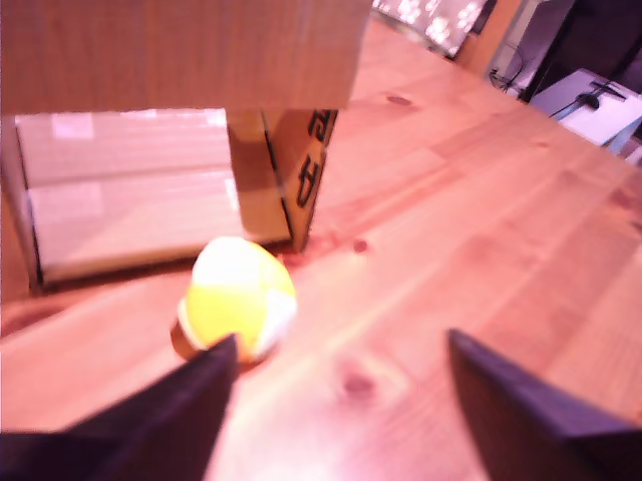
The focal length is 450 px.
Depth reading at the point at column 381, row 121, in meters? Just the number.
0.432
How far off is the point at column 543, row 238 from whoever took this picture, in meters? Just the number.
0.351
Need depth of the point at column 109, row 252 from the camera. (Unit: meters) Just the number.
0.239
distance from camera to the point at column 4, row 177, in meters? Just the number.
0.189
Guess how far the point at column 68, row 121 is from the lens. (Unit: meters) Just the number.
0.250
